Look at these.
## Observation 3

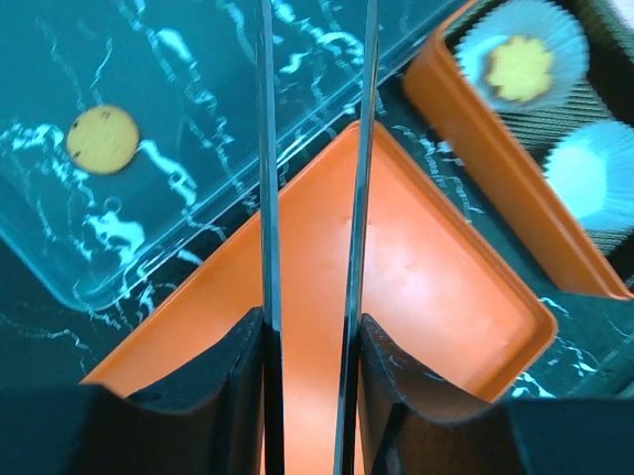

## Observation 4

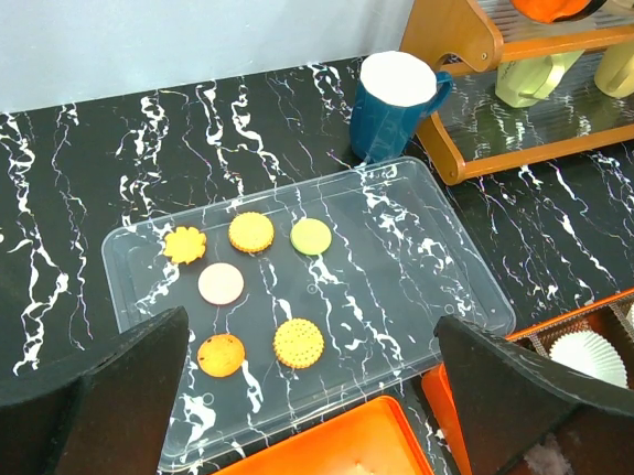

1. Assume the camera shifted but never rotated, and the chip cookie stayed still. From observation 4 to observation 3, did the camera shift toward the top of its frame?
No.
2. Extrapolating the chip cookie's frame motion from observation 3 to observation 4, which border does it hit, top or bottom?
Bottom.
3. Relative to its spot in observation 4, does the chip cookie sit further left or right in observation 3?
Left.
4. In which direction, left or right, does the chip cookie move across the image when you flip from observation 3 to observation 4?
Right.
